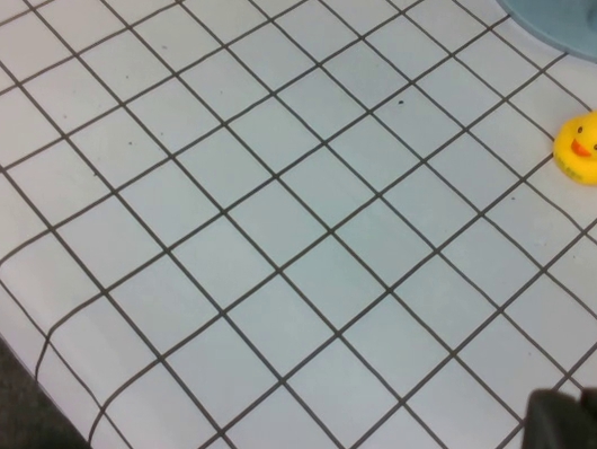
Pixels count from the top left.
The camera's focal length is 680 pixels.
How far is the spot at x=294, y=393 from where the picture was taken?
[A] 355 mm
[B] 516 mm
A

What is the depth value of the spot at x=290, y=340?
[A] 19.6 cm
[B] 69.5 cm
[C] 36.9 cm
C

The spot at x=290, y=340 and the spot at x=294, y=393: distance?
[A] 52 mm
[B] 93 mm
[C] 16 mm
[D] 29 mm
D

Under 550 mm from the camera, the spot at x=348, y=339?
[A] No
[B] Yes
B

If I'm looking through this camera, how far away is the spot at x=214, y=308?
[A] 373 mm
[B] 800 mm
A

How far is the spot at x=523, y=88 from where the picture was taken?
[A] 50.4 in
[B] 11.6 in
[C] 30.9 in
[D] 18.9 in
D

